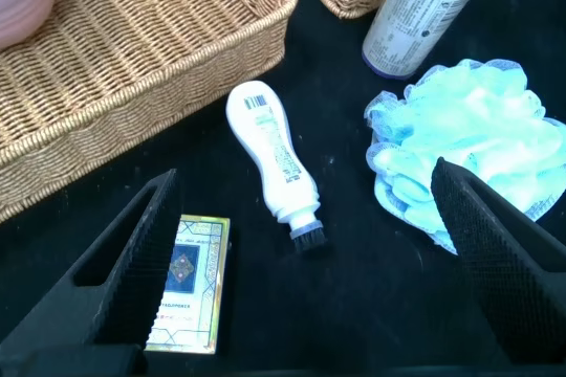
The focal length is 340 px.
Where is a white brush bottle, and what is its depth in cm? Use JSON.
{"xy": [255, 109], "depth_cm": 27.9}
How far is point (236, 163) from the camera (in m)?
0.299
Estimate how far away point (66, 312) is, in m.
0.069
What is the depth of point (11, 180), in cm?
23.0
